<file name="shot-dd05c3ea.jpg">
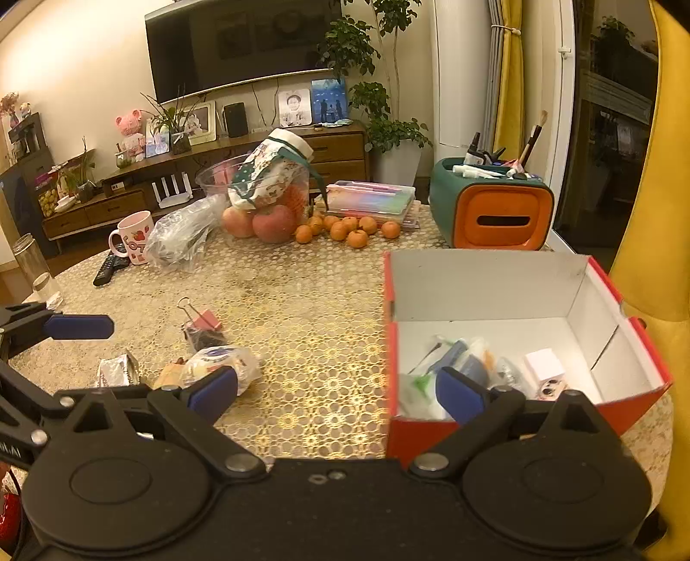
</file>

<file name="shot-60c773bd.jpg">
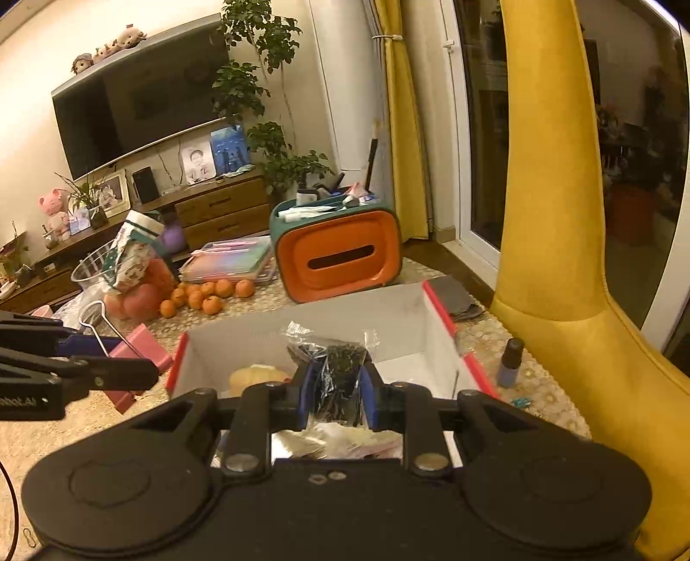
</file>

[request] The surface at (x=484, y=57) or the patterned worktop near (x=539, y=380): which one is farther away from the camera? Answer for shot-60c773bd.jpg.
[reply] The surface at (x=484, y=57).
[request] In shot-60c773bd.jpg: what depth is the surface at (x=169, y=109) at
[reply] 1446 millimeters.
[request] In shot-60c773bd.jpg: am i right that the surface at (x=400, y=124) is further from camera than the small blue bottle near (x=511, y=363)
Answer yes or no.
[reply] Yes.
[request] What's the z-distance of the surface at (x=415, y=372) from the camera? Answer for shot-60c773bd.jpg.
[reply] 373 millimeters.
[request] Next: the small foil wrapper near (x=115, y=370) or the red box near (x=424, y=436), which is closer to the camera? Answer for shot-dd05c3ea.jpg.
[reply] The red box.
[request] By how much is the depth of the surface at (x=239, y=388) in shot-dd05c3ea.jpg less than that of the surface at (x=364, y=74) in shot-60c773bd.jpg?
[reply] 969 millimeters.
